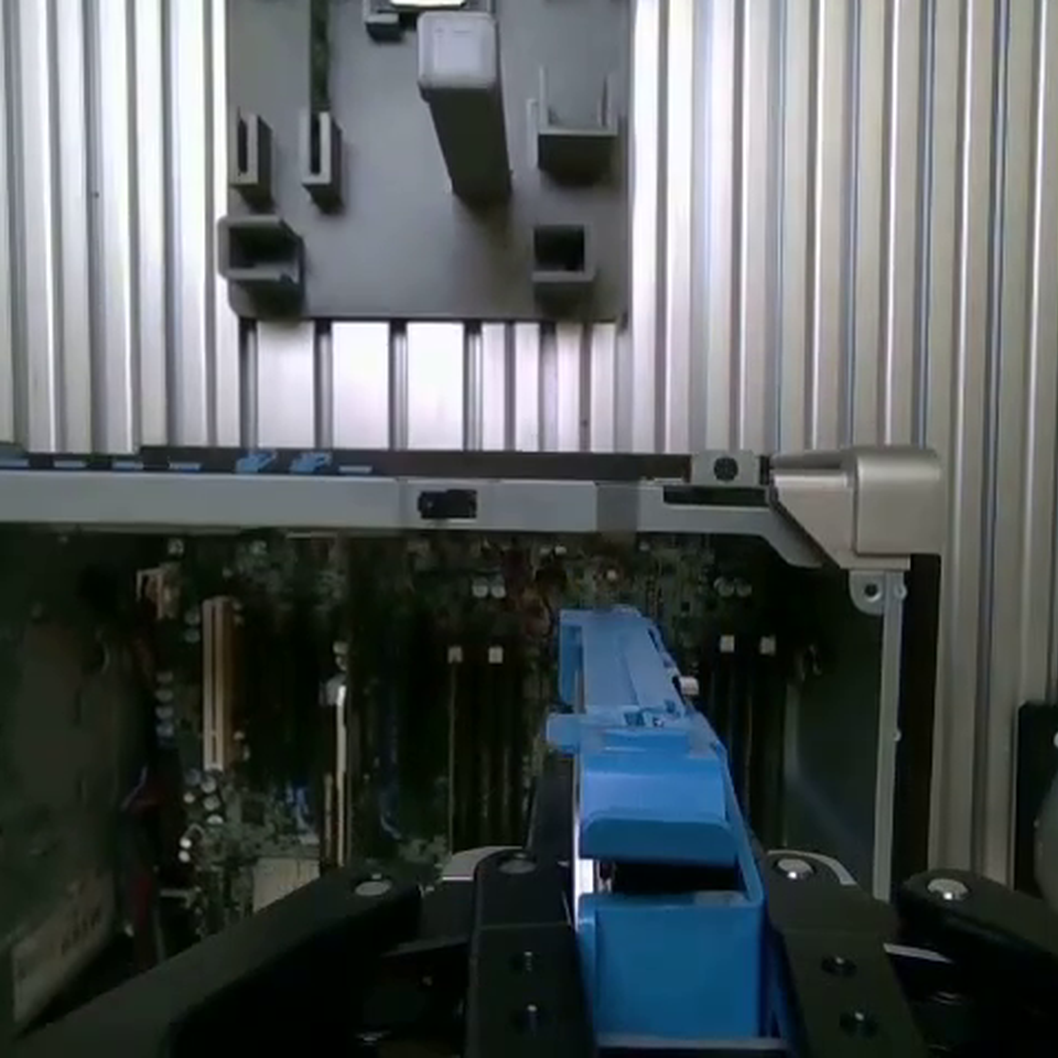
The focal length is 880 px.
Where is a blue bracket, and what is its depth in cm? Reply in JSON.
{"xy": [673, 957], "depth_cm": 10.4}
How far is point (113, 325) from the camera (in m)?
0.45
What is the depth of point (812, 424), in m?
0.47
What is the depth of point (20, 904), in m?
0.35
